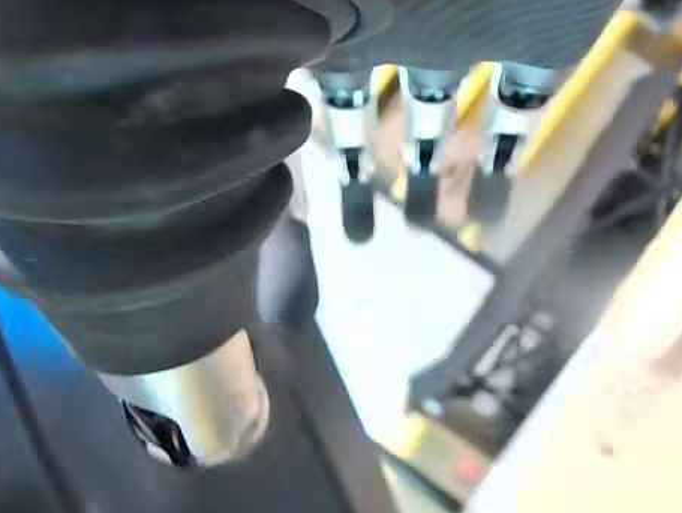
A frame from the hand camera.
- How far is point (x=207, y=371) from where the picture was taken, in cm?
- 10.9cm, roughly.
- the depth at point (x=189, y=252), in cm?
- The depth is 8.1cm.
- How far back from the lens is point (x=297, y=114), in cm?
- Point (x=297, y=114) sits about 6.5cm away.
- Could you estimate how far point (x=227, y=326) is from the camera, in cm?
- Maybe 10.0cm.
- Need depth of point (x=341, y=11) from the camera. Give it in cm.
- I'd estimate 6.5cm.
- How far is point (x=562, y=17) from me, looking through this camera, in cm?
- That's 7.6cm.
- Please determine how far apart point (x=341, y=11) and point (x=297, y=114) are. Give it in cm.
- My estimate is 1.6cm.
